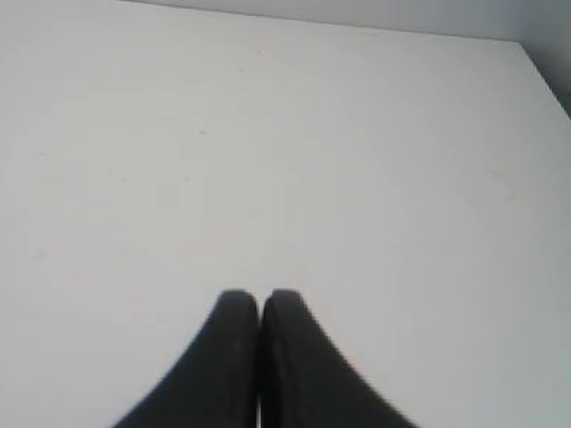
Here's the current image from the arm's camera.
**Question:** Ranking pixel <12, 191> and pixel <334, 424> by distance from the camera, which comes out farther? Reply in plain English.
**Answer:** Pixel <12, 191> lies farther out.

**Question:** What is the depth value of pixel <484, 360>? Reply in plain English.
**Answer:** About 15.0 inches.

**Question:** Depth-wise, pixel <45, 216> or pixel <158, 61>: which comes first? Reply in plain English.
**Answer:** The closer one is pixel <45, 216>.

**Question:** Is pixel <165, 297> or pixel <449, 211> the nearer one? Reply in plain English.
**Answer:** Pixel <165, 297>.

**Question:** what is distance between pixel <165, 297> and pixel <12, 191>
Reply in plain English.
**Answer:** approx 5.3 inches

